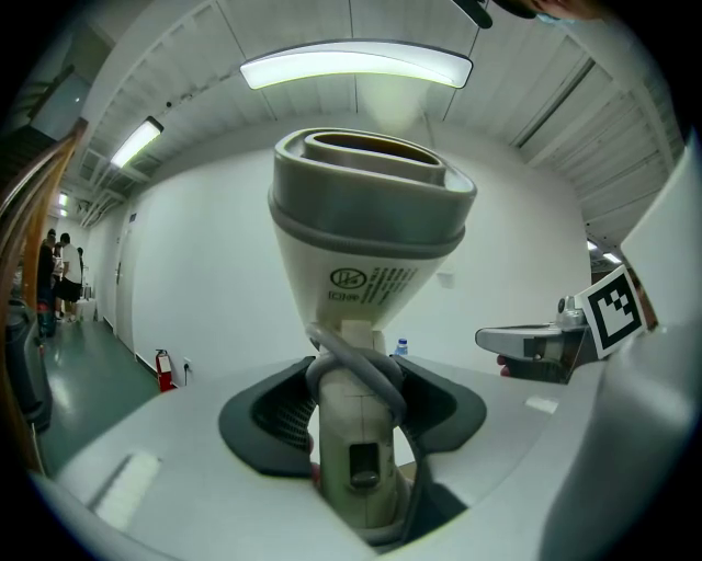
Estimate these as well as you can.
### the spot at x=451, y=343 further from lens than the spot at x=231, y=279
Answer yes or no.
no

### What distance separates the spot at x=219, y=229 from the camera? [mm]
1040 mm

### I want the depth gap: how far behind the spot at x=336, y=366 is the spot at x=223, y=350? [mm]
883 mm

### How far does the camera sit from the spot at x=464, y=144? [mm]
950 mm

### For the log: distance between the spot at x=451, y=343 and the spot at x=336, y=366? [mm]
1030 mm

### From where this photo was taken, how far away is the spot at x=212, y=300? [mm]
991 mm

### Length of the straight line joining the spot at x=464, y=144 and the spot at x=231, y=279? [mm]
2041 mm

